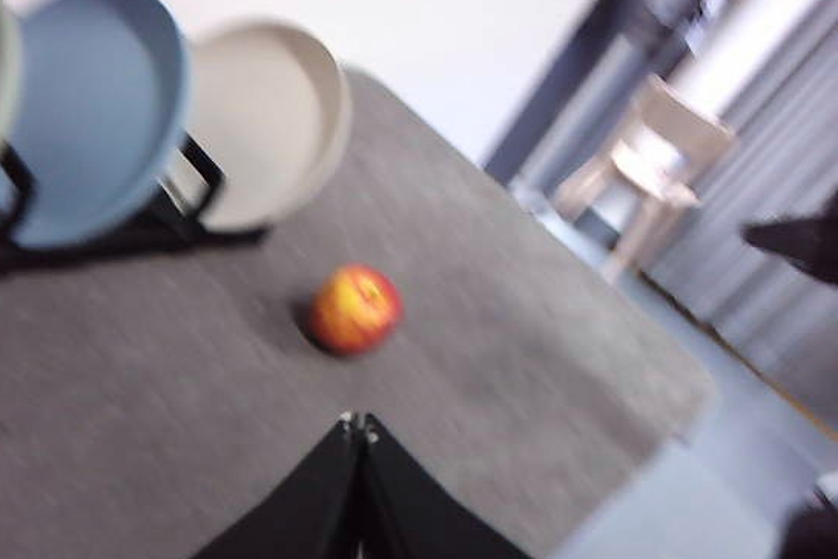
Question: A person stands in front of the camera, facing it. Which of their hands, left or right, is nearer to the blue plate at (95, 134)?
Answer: right

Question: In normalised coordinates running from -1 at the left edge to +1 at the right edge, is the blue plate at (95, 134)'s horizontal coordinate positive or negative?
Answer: negative

